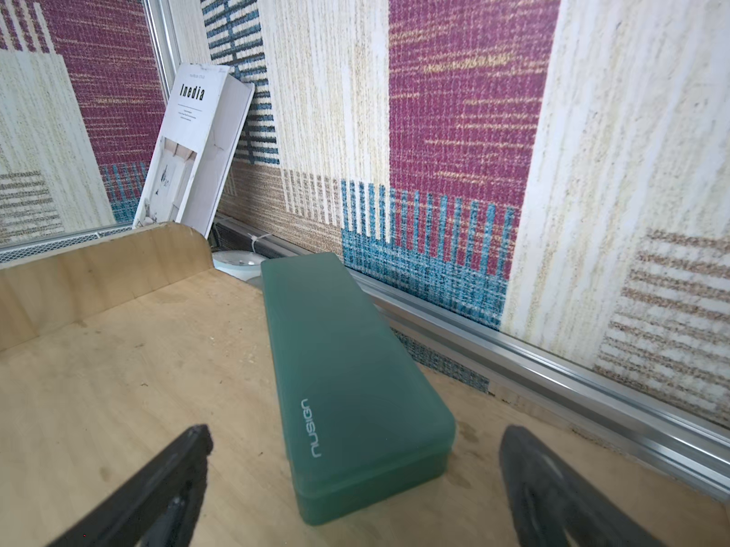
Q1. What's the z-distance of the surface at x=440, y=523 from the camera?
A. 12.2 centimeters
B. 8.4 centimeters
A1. A.

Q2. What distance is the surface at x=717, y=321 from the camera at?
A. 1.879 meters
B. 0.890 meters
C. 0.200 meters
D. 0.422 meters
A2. C.

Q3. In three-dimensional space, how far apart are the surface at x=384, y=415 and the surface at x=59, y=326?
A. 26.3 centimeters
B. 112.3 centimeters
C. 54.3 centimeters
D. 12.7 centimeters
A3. A.

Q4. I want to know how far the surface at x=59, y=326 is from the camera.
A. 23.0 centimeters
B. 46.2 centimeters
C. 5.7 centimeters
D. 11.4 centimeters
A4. A.

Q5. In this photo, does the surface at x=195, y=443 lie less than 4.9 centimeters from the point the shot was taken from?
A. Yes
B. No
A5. B.

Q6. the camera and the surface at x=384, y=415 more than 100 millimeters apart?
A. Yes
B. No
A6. A.

